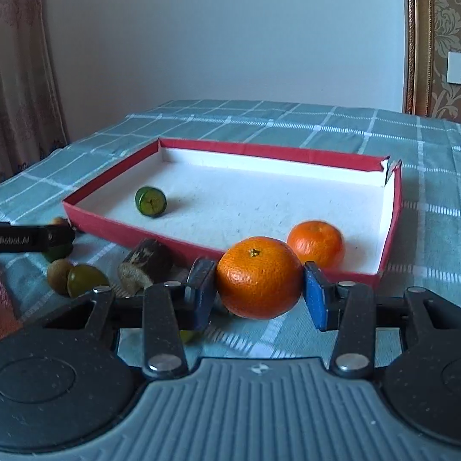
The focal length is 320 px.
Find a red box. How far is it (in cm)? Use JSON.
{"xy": [122, 225], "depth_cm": 25.7}
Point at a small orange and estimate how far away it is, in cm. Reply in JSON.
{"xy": [316, 243], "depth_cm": 22.8}
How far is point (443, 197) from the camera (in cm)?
32.8
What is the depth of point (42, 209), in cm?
35.9
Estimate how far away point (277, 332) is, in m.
0.20
